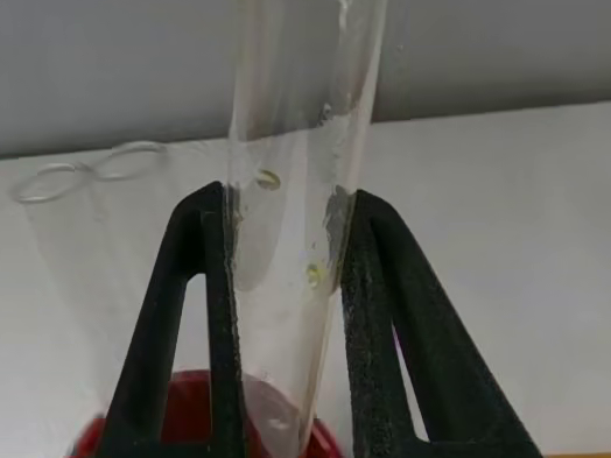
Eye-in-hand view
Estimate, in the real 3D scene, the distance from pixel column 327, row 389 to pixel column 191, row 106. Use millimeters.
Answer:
150 mm
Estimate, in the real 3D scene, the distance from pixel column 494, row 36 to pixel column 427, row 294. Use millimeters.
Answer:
258 mm
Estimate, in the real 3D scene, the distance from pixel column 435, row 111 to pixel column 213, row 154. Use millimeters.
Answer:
111 mm
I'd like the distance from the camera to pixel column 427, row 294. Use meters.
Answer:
0.106 m
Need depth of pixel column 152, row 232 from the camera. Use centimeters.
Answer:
34.8 cm
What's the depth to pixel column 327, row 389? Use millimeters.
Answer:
303 mm
